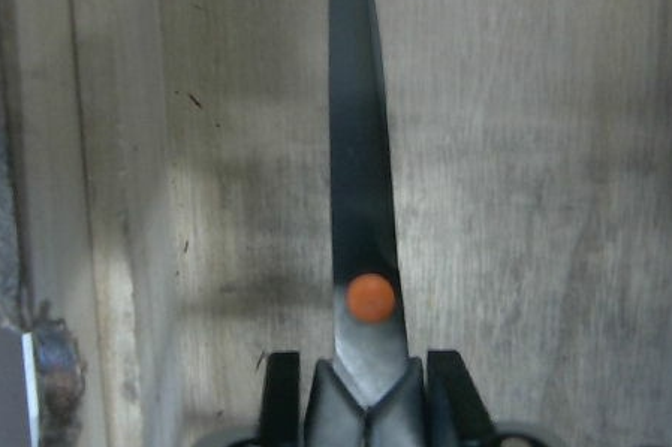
**For a two-finger grasp, how wide is the orange pivot screw? [cm] Answer in JSON.**
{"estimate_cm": 1.0}

**Let me know the depth of the orange pivot screw. [cm] Answer in JSON.**
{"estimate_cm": 14.6}

